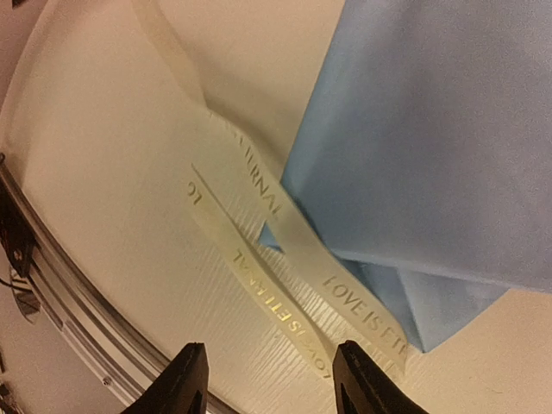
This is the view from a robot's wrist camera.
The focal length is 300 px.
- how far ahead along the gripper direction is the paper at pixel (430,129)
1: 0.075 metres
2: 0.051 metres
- 1
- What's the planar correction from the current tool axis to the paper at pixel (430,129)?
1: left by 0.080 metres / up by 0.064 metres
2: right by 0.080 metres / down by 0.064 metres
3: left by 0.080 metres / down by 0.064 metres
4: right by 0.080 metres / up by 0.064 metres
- 4
